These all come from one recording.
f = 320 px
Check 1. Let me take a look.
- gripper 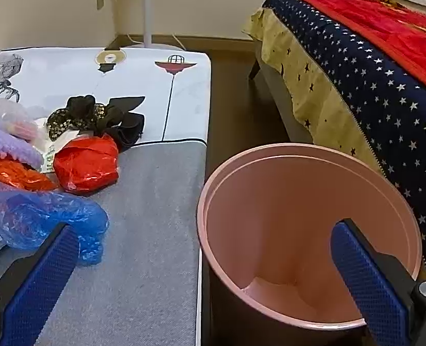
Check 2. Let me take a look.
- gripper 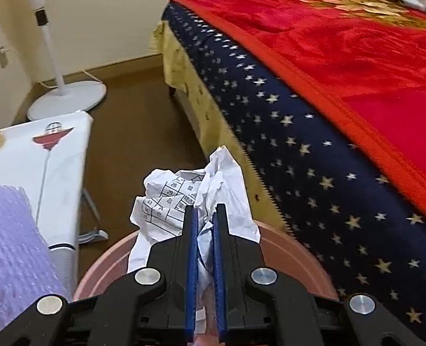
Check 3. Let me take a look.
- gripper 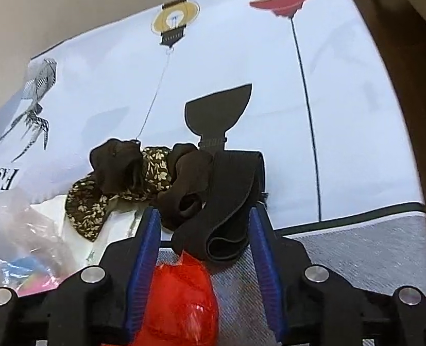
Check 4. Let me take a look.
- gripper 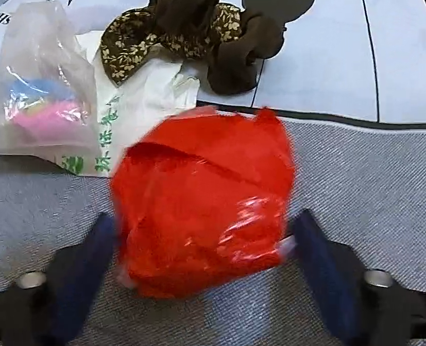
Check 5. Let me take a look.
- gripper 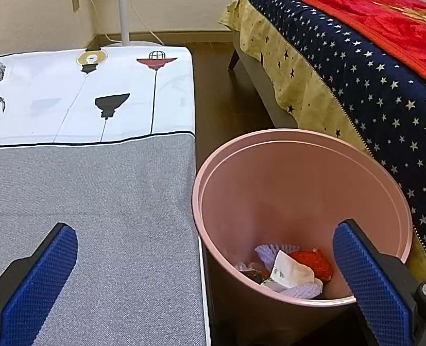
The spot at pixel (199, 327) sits 20.8 cm from the camera.
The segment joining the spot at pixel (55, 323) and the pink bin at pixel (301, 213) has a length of 38.2 cm.
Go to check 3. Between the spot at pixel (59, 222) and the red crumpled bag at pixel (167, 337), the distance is 11.4 cm.
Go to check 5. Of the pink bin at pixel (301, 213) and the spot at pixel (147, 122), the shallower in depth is the spot at pixel (147, 122).
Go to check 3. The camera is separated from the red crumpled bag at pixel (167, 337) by 11.8 cm.
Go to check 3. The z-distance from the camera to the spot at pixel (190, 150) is 17.9 cm.
